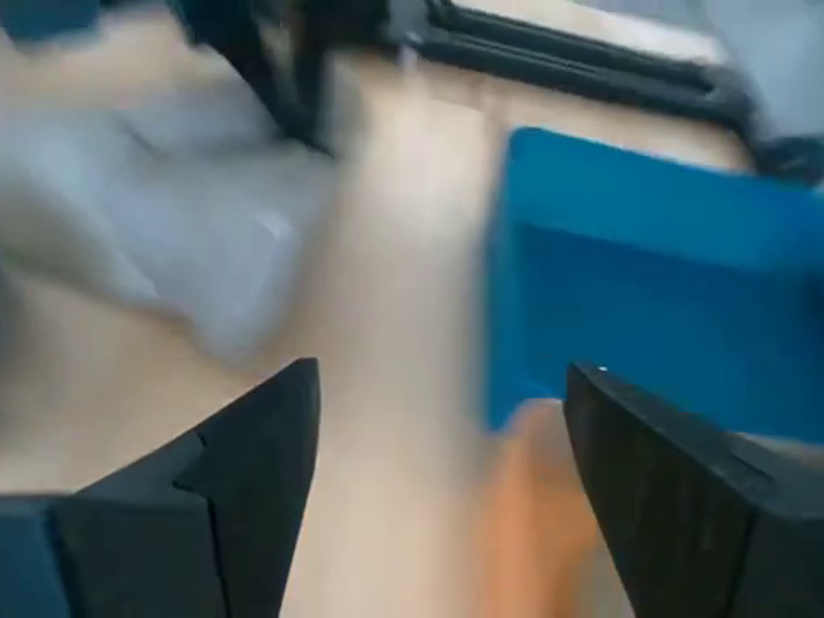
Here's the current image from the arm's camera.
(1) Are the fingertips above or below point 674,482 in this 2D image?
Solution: above
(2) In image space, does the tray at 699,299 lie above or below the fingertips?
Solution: above
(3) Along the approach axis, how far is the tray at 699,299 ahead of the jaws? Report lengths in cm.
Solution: 24.7
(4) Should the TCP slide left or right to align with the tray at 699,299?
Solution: right
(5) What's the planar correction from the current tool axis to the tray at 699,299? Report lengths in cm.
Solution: 19.4 right, 6.6 down
